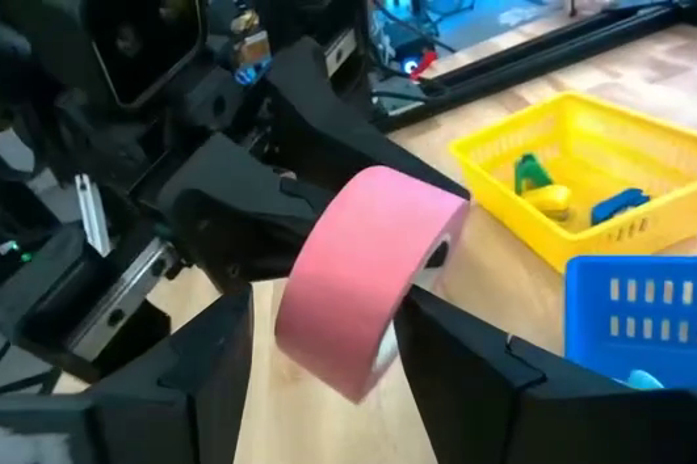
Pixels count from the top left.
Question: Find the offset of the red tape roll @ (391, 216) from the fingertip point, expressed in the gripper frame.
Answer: Right: 1.3 centimetres, up: 2.5 centimetres, back: 0.1 centimetres

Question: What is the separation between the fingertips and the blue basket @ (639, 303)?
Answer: Approximately 20.3 centimetres

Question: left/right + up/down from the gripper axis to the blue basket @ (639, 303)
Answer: Right: 16.9 centimetres, down: 5.5 centimetres

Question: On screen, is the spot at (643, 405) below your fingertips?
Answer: Yes

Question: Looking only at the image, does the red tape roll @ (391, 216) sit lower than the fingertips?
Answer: No

